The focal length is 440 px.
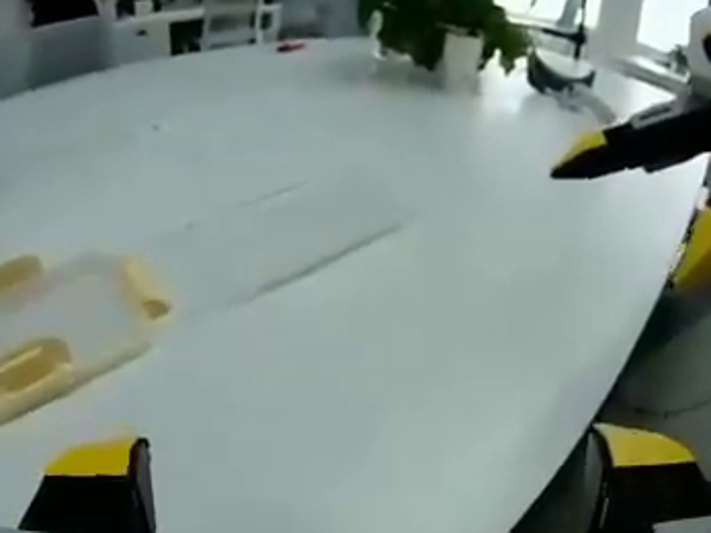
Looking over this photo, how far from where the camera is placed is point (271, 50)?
1.083 meters

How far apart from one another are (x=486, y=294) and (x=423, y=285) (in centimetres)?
4.7

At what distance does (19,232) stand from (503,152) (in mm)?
571

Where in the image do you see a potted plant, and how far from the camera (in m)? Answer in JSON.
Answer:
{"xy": [445, 9], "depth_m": 0.706}

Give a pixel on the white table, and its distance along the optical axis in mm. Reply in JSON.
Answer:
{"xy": [380, 339], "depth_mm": 262}

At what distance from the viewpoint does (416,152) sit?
1.659 feet

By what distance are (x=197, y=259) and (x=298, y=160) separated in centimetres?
19.6

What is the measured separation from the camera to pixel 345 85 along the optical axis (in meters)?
0.768

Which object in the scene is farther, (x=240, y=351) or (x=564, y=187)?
(x=564, y=187)

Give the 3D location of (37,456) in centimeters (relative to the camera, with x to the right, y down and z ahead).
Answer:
(-16.8, 10.3, 16.8)

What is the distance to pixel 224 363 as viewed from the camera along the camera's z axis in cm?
23.8

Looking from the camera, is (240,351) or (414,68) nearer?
(240,351)

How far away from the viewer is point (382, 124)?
590 millimetres

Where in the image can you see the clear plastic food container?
(31, 341)

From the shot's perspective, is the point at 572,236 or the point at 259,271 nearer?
the point at 259,271

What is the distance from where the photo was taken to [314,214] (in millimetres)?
378

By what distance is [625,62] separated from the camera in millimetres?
3596

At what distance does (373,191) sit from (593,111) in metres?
0.666

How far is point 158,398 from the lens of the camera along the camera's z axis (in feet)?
0.700

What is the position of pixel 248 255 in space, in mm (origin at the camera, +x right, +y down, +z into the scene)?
(-81, -8, 323)
